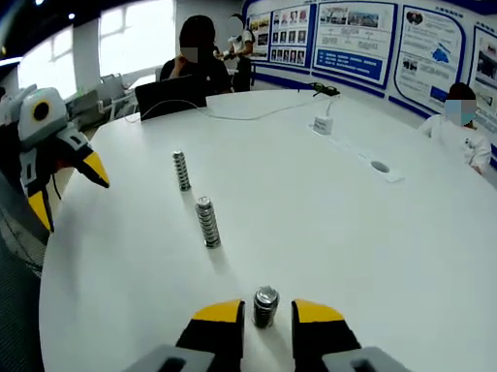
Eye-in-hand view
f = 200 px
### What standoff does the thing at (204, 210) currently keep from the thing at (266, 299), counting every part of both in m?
Approximately 0.082m

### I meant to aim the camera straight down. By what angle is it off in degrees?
Approximately 53°

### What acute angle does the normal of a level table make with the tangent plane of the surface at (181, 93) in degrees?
Approximately 12°

